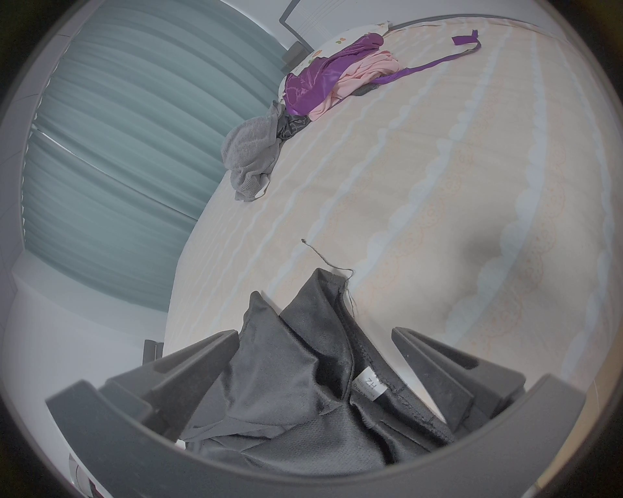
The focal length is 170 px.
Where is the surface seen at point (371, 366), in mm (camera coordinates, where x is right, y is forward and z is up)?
(40, 95, -78)

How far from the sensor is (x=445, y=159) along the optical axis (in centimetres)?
10.8

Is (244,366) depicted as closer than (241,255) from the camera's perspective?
Yes

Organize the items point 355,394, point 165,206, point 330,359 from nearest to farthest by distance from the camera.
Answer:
point 355,394
point 330,359
point 165,206

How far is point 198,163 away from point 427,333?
1.652 m

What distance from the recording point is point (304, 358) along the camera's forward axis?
4.62 inches

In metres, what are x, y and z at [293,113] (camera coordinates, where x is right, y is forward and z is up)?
(-0.043, 0.342, 0.331)

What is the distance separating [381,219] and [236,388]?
24.7 cm

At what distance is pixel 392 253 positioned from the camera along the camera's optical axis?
118mm

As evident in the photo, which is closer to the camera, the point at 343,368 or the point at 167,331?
the point at 343,368

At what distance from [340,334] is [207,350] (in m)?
0.085

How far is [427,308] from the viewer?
3.48 inches

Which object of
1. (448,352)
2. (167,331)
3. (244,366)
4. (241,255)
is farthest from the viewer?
(167,331)

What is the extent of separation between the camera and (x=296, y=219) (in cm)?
21.7

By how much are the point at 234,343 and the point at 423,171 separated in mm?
187

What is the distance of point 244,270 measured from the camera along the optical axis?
262 millimetres

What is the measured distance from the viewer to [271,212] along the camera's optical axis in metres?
0.271

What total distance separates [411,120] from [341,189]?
12.0 cm

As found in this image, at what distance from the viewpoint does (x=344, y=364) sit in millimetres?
98

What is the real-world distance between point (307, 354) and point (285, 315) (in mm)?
44

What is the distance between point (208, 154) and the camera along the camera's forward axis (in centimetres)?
114.2

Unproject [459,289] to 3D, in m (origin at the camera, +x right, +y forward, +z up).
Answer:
(0.088, 0.079, -0.024)

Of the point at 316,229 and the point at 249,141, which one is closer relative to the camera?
the point at 316,229
